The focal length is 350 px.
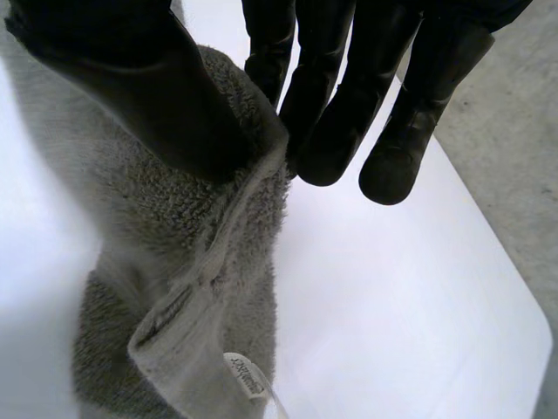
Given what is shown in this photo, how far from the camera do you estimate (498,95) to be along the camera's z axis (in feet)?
1.943

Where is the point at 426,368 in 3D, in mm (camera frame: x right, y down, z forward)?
(166, 178, 375)

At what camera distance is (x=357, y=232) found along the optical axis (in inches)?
15.66

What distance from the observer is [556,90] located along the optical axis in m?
0.536

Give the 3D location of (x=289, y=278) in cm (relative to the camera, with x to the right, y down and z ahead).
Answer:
(1.2, 6.5, 31.6)

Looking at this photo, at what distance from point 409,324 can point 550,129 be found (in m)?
0.428

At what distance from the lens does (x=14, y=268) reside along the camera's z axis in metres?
0.189

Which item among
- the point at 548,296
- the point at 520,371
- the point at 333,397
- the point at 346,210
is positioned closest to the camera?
the point at 333,397

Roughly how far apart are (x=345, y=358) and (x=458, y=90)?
552 mm

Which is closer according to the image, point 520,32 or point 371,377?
point 371,377

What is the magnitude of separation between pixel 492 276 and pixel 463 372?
0.218 metres

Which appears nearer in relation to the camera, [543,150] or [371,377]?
[371,377]

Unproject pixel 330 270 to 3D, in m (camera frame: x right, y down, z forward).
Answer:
(0.056, 0.064, 0.349)

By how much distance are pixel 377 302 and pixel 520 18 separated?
52.1 centimetres

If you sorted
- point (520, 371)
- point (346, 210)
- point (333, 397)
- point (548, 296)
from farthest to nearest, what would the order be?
point (548, 296), point (520, 371), point (346, 210), point (333, 397)

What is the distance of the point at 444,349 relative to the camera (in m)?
0.406

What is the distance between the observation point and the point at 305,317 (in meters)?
0.309

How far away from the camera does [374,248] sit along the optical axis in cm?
40.4

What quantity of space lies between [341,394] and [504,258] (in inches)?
19.50

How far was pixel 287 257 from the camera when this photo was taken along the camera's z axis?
1.070 ft

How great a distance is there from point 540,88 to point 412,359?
0.487m

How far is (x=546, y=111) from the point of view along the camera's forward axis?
1.810 feet

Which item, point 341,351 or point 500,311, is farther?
point 500,311
